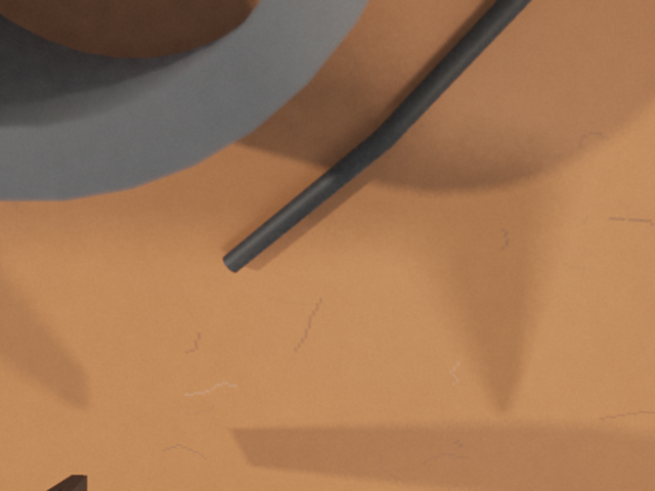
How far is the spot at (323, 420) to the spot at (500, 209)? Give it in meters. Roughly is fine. 0.07 m
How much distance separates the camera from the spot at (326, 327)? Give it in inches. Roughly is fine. 5 in
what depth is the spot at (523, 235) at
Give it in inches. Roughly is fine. 5 in
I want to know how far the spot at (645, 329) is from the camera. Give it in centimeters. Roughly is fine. 14 cm
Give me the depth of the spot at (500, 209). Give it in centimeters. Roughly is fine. 12 cm
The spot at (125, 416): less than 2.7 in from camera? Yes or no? no
